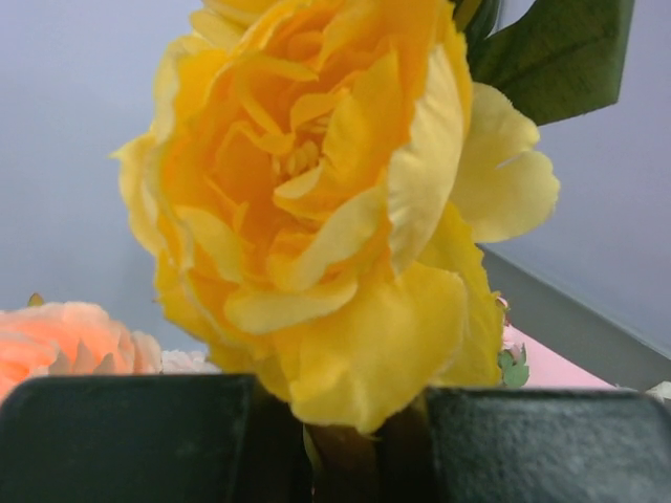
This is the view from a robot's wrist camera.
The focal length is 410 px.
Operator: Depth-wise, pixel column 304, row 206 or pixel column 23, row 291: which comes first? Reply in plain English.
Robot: Pixel column 304, row 206, I think.
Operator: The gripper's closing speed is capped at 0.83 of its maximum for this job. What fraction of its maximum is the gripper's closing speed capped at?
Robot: 0.83 of maximum
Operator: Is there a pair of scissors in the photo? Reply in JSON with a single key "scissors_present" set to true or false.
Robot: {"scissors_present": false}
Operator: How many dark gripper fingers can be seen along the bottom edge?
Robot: There are two dark gripper fingers.
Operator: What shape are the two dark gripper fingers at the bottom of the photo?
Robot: Blocky, with rounded corners
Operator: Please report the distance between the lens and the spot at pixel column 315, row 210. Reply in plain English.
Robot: Estimated at 0.069 meters.
